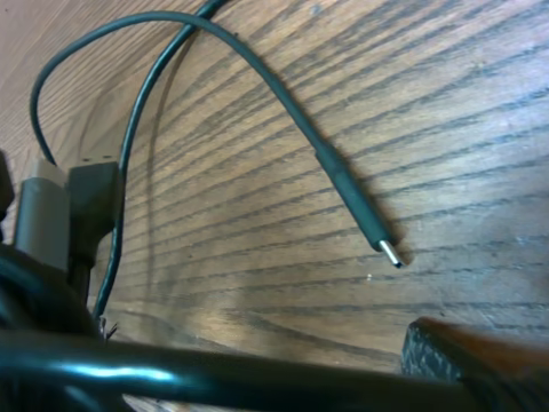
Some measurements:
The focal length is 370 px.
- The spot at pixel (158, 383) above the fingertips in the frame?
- no
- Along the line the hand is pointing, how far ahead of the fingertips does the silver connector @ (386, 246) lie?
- approximately 1.6 cm
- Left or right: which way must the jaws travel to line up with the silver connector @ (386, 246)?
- right
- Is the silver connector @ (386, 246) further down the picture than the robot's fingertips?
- no
